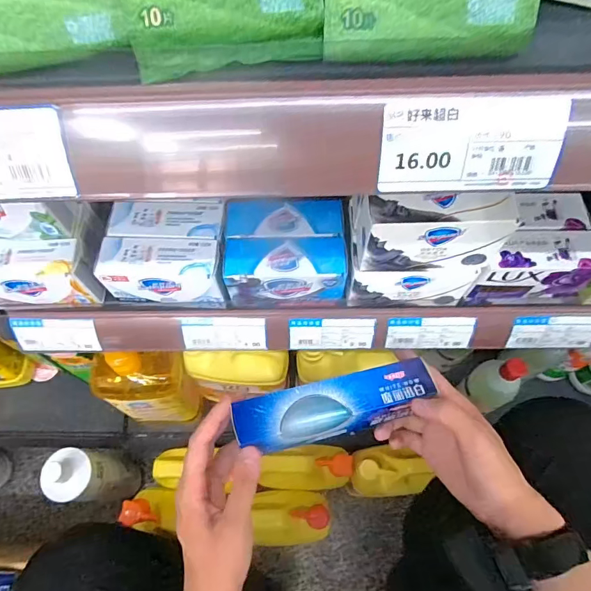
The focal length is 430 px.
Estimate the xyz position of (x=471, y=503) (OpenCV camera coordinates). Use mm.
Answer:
(153, 181, 366)

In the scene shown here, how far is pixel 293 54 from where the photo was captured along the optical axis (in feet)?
0.611

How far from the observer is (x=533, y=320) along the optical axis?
39.7cm

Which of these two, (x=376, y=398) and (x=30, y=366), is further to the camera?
(x=30, y=366)

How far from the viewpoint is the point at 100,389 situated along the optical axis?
1.947 feet

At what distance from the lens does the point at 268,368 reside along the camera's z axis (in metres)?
0.588

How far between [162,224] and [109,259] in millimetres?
53

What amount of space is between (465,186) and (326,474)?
1.846 ft

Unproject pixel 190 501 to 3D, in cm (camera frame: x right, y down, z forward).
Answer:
(-8.4, 16.7, 33.3)

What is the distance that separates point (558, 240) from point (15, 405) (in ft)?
2.893

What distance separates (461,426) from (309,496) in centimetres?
37.6

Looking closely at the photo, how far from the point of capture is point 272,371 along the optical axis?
0.590m

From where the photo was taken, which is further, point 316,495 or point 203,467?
point 316,495

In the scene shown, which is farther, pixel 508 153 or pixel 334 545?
pixel 334 545

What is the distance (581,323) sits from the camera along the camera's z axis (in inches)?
15.71

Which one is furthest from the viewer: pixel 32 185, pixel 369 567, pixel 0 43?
pixel 369 567

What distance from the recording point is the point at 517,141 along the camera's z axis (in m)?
0.191

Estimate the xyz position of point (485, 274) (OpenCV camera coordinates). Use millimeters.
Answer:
(149, -15, 344)

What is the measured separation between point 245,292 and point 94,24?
220mm

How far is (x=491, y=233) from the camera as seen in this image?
0.975 ft

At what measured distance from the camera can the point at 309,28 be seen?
181 millimetres

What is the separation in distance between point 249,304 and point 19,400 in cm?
64.0

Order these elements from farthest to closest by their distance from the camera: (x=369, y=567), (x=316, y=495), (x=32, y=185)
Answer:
1. (x=369, y=567)
2. (x=316, y=495)
3. (x=32, y=185)
